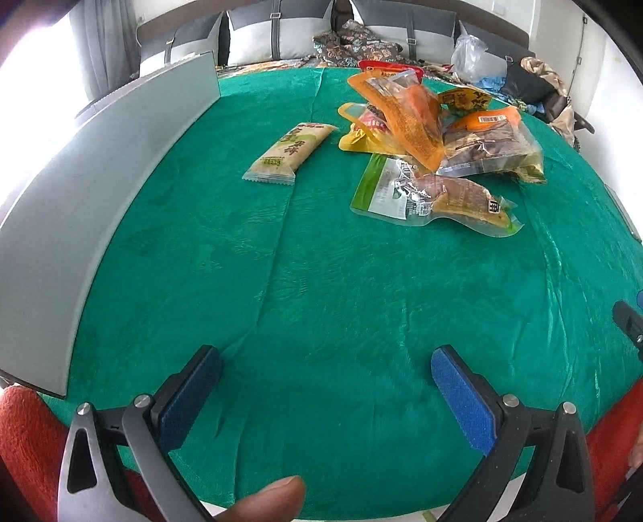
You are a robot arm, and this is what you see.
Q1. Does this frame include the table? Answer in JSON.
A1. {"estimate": true}

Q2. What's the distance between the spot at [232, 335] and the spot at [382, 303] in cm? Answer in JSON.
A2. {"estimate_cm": 8.0}

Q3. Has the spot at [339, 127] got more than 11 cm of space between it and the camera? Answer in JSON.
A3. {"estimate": true}

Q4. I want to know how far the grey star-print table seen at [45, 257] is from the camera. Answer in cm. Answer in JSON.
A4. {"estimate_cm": null}

